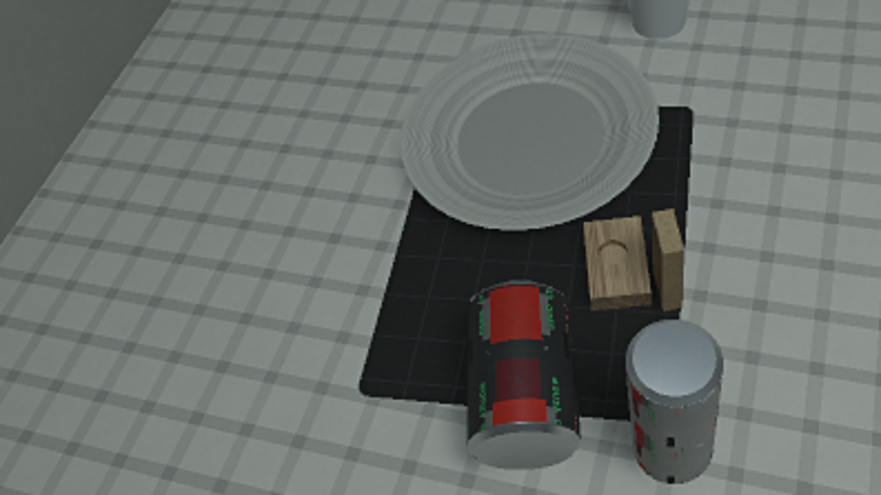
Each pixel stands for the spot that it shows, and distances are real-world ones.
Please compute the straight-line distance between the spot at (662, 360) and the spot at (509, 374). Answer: 4.5 inches.
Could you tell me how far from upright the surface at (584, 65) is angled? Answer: 70 degrees.
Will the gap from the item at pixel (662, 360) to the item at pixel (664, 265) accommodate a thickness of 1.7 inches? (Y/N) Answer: Y.
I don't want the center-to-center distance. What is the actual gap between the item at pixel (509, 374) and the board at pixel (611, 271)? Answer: 0.9 inches.
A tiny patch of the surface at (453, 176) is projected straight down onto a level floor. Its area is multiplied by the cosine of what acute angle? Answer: 19 degrees.
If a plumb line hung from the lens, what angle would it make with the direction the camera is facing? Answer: 37 degrees.
